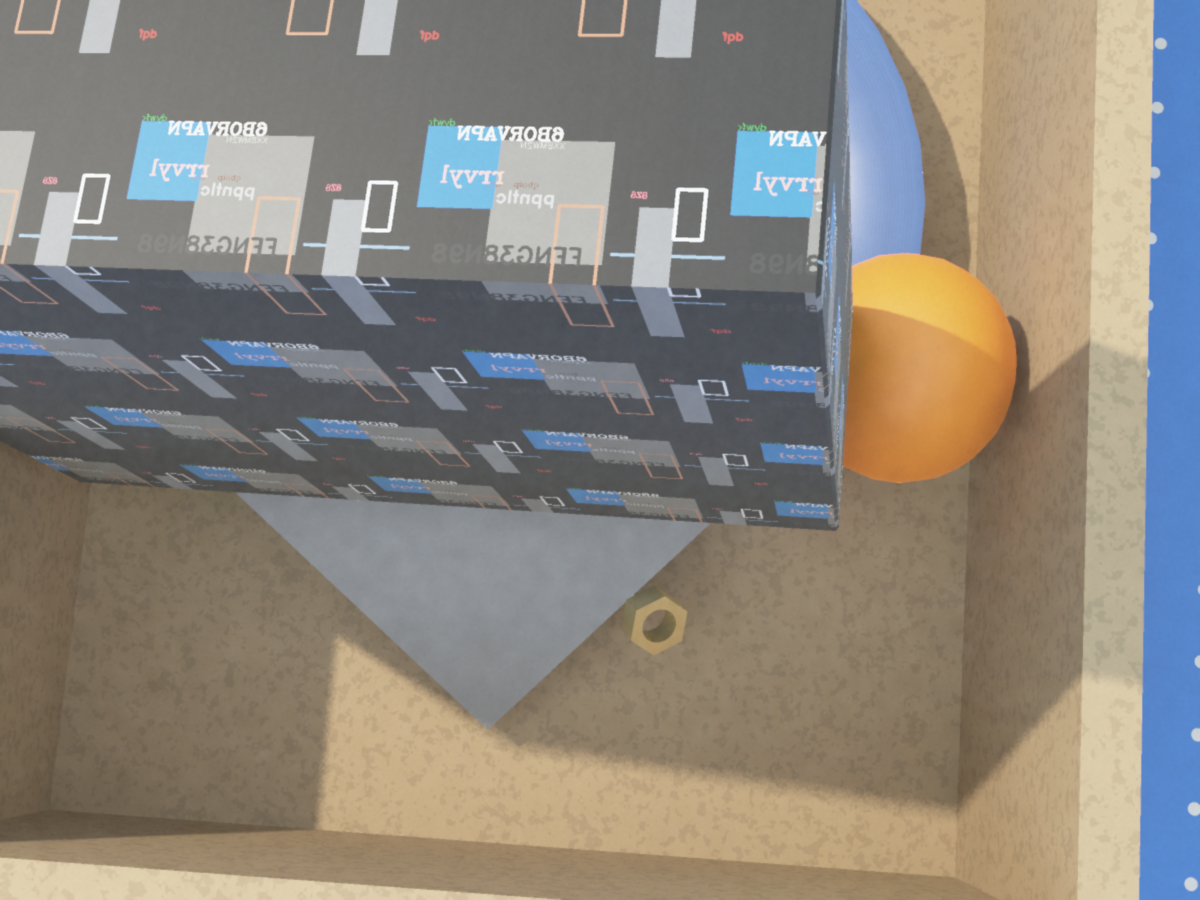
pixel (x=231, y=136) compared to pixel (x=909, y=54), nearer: pixel (x=231, y=136)
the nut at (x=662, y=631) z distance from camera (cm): 45
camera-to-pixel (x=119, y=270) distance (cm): 26
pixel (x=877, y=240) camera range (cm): 47
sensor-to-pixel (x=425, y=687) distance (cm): 47
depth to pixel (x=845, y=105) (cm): 28
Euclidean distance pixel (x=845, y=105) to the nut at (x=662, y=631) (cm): 20
